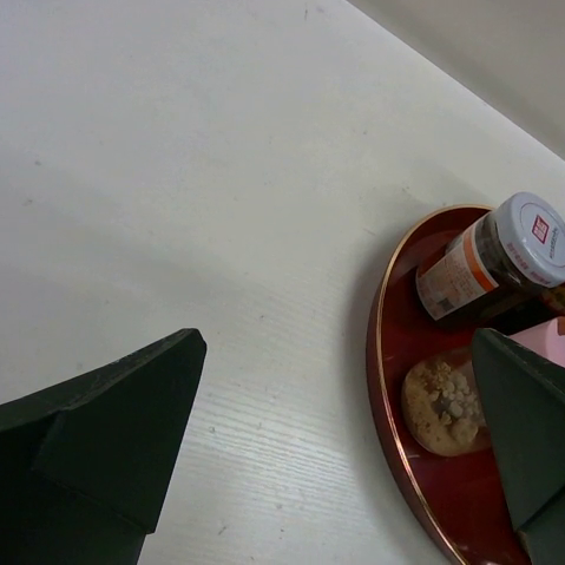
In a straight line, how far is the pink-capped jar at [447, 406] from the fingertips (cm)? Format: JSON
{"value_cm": 14.7}
